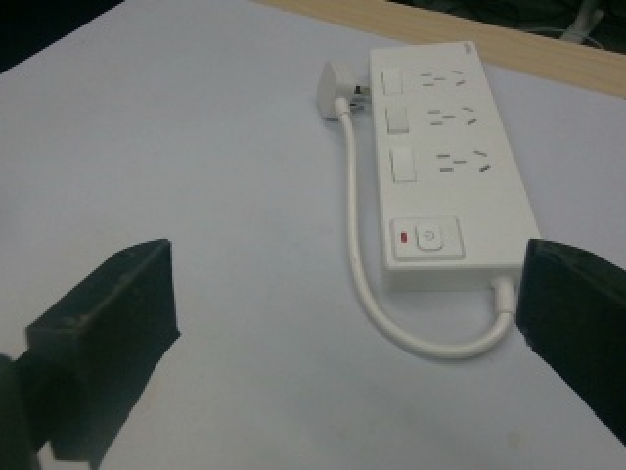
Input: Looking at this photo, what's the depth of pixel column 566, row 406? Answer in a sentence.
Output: I'd say 204 mm.
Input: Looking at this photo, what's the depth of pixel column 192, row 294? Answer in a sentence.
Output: I'd say 262 mm.
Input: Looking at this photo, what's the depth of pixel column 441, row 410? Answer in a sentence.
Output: I'd say 209 mm.
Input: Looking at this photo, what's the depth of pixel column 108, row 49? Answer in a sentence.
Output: I'd say 449 mm.
